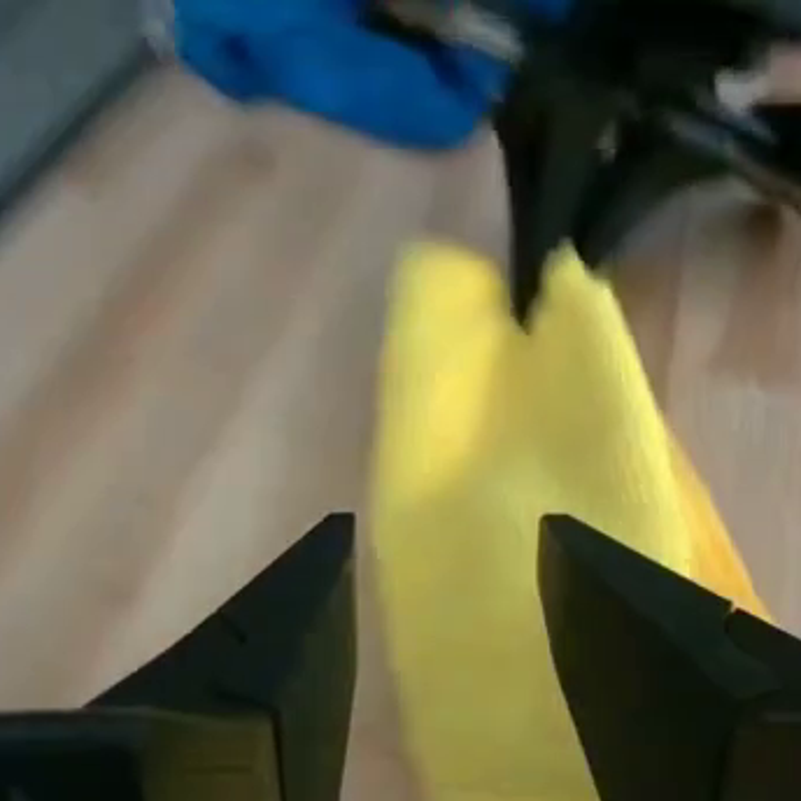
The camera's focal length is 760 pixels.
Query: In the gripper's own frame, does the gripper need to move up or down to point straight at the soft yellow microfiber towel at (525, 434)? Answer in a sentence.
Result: It's down in the gripper's frame.
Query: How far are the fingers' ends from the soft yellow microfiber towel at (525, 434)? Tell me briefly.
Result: roughly 12.8 cm
